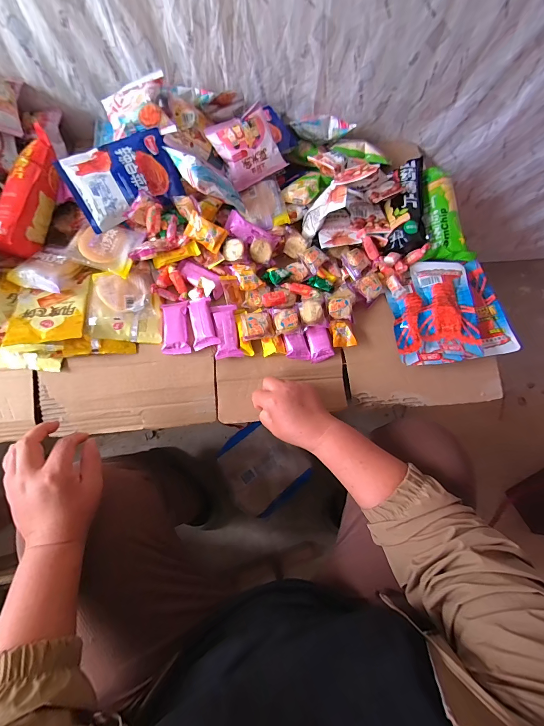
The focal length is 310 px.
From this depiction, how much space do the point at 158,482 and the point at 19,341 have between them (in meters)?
0.492

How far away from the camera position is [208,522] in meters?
0.834

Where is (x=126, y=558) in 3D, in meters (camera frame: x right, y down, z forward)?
(-0.194, 0.261, 0.411)

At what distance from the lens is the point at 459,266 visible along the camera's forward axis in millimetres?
574

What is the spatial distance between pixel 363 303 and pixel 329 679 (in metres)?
0.502

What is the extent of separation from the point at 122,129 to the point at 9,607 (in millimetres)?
679

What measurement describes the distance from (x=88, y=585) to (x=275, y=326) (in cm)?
42.8

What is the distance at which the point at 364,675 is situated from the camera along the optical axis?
0.843ft

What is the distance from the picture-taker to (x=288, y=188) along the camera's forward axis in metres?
0.616

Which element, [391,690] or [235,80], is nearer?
[391,690]

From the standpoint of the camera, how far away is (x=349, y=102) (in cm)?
63.7

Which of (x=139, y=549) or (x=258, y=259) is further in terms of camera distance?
(x=258, y=259)

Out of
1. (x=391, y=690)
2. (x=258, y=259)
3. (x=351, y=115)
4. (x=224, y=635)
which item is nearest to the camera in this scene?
(x=391, y=690)

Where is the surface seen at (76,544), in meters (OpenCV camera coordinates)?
(-0.224, 0.208, 0.353)

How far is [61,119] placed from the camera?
2.027ft

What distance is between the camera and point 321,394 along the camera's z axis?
53.7 cm

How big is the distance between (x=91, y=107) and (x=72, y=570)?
795 mm

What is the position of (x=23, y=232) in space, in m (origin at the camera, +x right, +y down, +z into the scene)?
(-0.396, -0.207, 0.489)

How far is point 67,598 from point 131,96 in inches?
28.65

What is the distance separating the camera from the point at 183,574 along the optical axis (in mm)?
441

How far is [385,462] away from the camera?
0.407 meters

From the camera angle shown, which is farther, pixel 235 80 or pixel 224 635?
pixel 235 80

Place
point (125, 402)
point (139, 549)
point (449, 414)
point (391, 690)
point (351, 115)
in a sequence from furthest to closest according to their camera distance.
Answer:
point (449, 414) > point (351, 115) > point (125, 402) > point (139, 549) > point (391, 690)
